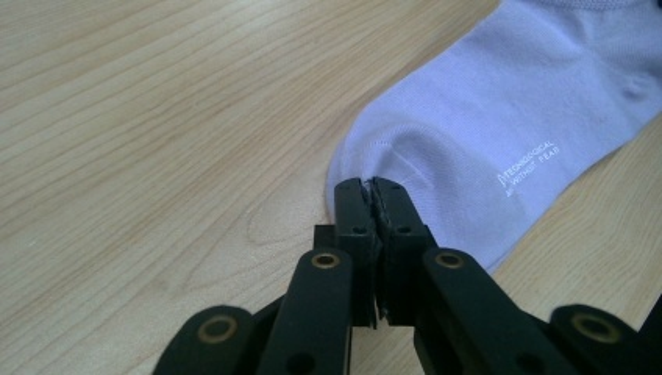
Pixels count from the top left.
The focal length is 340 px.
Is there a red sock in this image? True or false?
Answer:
False
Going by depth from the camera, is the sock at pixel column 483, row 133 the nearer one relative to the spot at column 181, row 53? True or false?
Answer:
True
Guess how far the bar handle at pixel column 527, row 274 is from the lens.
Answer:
I don't see any bar handle in this image.
